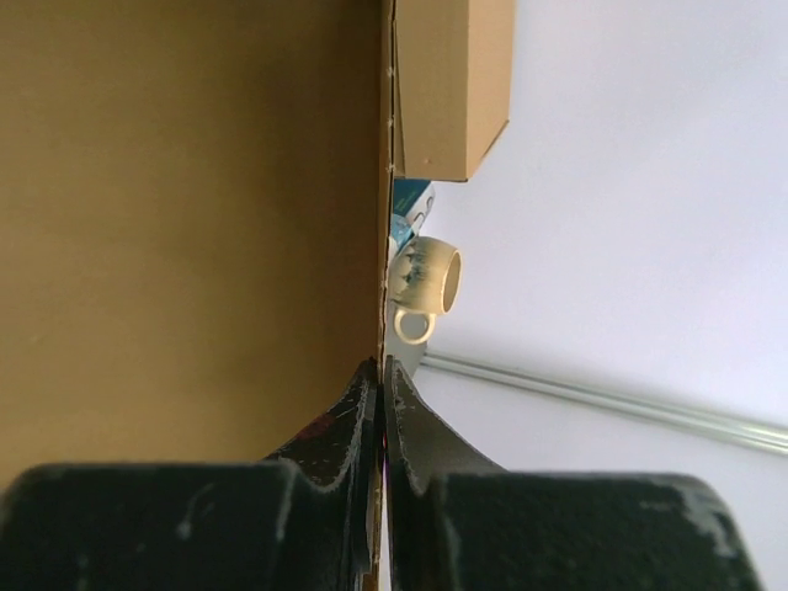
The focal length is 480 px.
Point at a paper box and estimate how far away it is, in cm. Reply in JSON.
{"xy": [452, 48], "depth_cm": 38.5}
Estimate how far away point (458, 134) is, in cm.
42.6
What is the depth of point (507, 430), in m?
0.829
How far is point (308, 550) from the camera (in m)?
0.037
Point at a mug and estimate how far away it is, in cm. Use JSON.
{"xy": [425, 271], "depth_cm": 58.1}
